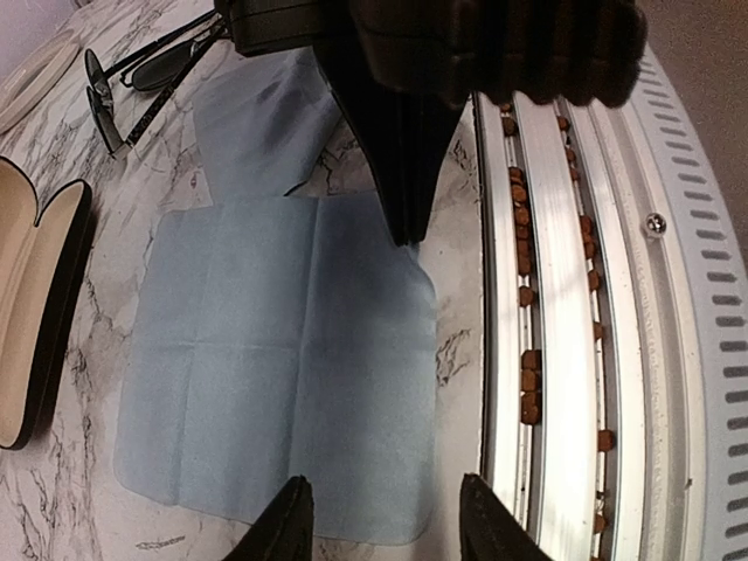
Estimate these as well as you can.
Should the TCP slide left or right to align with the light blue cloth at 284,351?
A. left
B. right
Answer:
A
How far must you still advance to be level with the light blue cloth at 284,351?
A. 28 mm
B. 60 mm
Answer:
B
